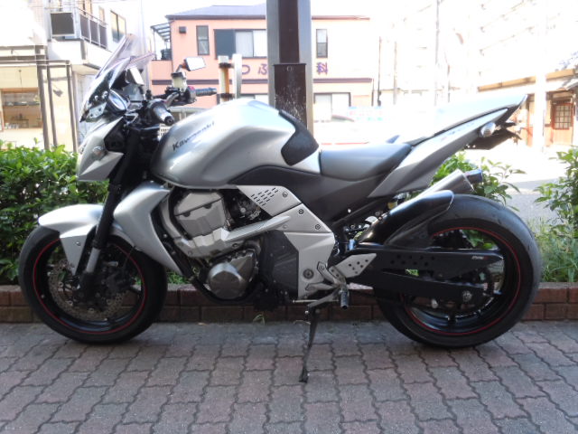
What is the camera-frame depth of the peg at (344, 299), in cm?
159.6
